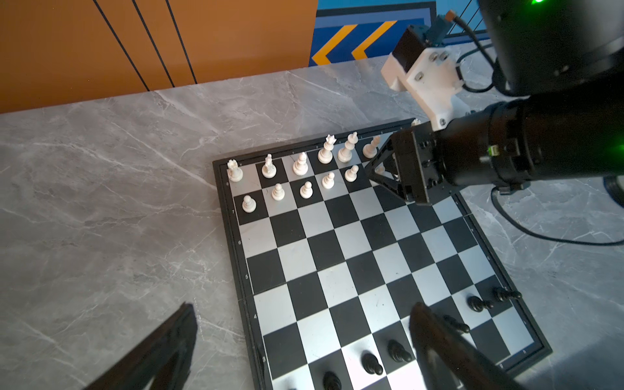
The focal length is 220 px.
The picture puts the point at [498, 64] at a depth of 13.2 cm.
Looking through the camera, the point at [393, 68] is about 21.2 cm away.
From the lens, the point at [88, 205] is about 26.0 cm away.
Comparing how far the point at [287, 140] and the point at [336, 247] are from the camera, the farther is the point at [287, 140].
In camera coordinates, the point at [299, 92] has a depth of 37.1 cm.
